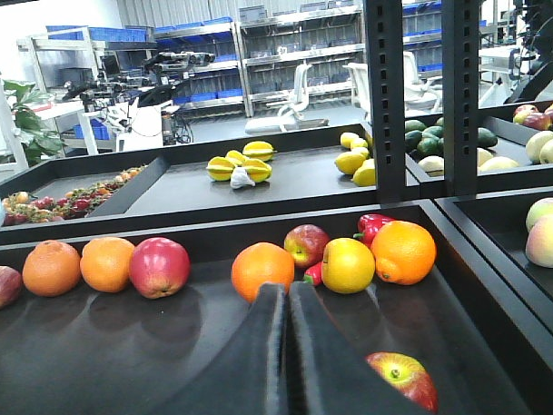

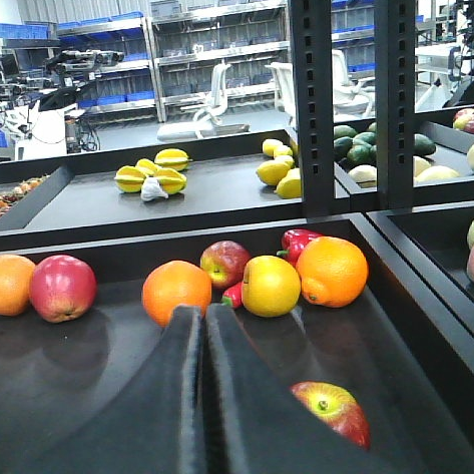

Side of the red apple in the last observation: right.
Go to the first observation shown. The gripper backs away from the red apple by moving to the left.
